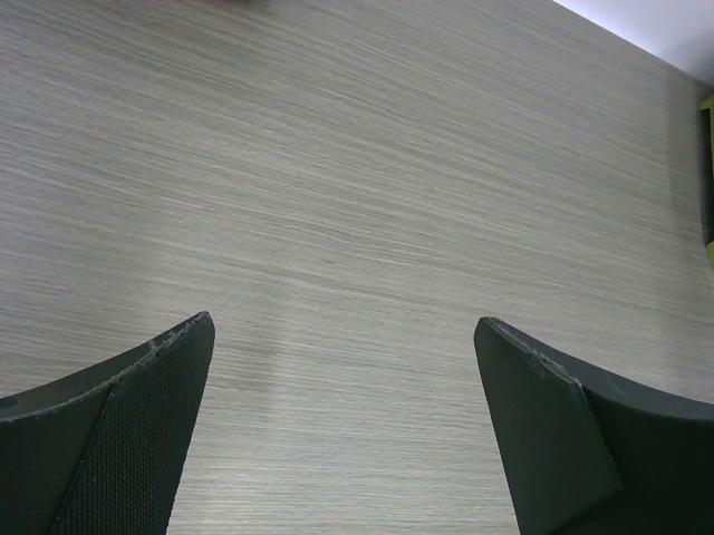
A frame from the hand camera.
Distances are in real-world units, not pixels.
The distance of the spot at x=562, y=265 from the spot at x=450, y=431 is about 234 millimeters.
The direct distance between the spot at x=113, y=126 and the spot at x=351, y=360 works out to 270 millimeters.
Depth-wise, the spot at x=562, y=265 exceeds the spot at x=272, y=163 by 106 millimeters.
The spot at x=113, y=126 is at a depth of 343 millimeters.
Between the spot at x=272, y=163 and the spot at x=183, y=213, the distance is 89 millimeters.
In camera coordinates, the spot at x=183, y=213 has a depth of 348 millimeters.
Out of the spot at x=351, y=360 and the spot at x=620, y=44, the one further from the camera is the spot at x=620, y=44.
